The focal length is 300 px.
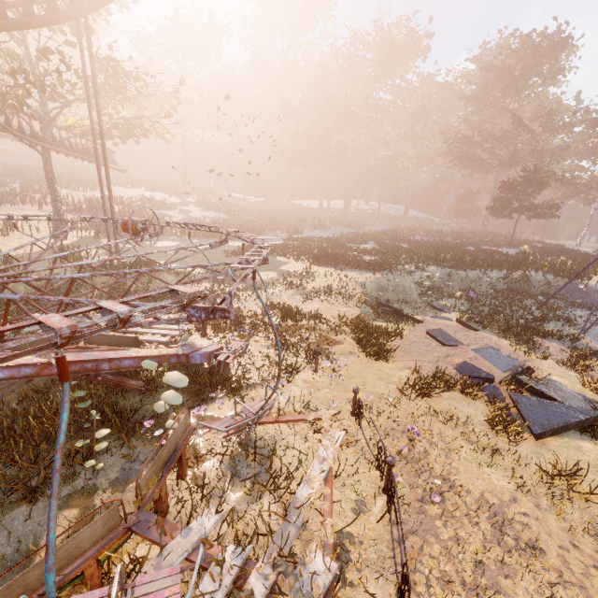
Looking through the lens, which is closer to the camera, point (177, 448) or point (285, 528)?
point (285, 528)

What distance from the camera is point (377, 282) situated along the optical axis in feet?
55.8

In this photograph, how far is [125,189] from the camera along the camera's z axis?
4700 cm

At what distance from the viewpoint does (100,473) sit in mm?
5289

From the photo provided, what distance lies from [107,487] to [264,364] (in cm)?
450

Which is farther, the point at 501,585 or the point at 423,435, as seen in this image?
the point at 423,435

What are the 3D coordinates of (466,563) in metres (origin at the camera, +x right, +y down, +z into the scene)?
(2.32, 3.67, 4.14)

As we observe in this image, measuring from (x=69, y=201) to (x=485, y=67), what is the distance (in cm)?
5437

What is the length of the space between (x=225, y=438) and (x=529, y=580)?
4506 millimetres

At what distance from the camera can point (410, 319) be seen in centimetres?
1370

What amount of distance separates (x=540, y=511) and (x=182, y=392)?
7.57m

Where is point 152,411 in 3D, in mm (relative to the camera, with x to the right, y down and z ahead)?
(-3236, 2492, 6617)

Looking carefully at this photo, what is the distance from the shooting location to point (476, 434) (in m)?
6.82

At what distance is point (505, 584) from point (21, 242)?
28822 millimetres

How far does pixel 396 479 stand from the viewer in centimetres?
511

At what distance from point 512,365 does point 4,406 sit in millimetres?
14594

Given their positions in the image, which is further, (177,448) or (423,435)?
(423,435)

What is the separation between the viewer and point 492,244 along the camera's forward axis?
1465 inches

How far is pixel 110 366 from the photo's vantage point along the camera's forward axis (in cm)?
640

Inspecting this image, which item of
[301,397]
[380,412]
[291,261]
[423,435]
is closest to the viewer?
[423,435]

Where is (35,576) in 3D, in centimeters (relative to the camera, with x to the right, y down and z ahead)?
(-271, 286, 308)

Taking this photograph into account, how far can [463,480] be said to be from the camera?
5.42m

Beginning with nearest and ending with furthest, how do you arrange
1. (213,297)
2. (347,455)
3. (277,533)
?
(213,297)
(277,533)
(347,455)
